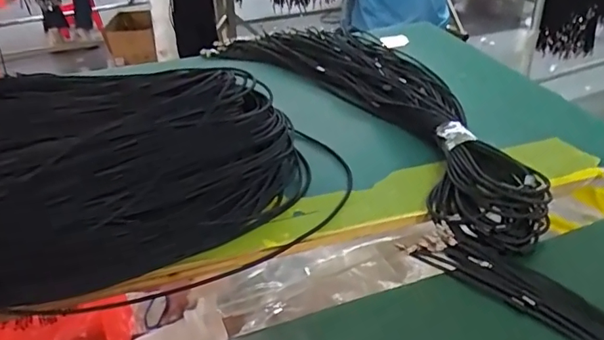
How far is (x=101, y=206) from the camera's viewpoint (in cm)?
50.9

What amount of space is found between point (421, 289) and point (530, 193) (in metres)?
0.17

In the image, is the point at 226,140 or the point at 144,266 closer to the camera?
the point at 144,266

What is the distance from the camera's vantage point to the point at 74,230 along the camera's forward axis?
0.50 metres

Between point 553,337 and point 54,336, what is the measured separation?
0.65m

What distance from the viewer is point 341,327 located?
18.12 inches

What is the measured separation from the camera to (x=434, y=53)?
98.3 cm

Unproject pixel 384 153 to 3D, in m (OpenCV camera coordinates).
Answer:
(0.116, -0.024, 0.724)

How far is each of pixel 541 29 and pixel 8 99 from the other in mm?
2357

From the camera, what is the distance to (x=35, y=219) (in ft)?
1.63

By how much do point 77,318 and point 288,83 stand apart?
0.48m

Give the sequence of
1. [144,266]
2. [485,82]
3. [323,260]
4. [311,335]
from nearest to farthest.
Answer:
[311,335]
[144,266]
[323,260]
[485,82]

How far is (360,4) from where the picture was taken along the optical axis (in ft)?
9.31

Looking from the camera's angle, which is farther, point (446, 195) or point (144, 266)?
point (446, 195)

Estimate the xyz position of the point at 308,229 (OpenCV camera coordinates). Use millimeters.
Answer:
(7, 65, 557)

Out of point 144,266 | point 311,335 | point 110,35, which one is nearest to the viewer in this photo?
point 311,335

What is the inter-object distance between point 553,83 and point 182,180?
8.411 feet

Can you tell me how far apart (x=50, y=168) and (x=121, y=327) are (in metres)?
0.33

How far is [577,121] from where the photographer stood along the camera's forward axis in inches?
30.63

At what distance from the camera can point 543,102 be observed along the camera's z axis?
2.589ft

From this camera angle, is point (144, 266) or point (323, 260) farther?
point (323, 260)

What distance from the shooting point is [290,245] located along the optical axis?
0.54m

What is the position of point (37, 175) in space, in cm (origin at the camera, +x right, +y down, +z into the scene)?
(-25.8, 0.5, 50.1)
